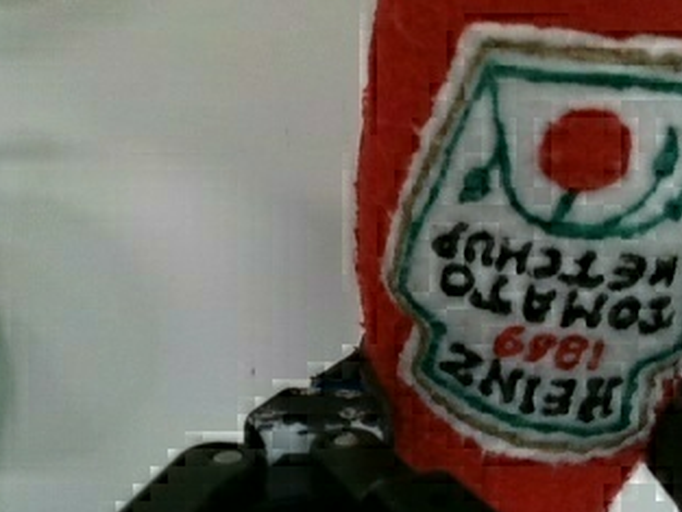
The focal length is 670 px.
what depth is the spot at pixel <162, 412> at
That's 26.7 cm.
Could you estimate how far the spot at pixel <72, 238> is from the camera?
It's roughly 27.9 cm from the lens.
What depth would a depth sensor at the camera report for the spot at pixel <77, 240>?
It's roughly 27.9 cm from the lens.
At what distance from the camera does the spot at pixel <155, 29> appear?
Roughly 28.7 cm.
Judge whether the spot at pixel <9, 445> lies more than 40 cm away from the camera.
no
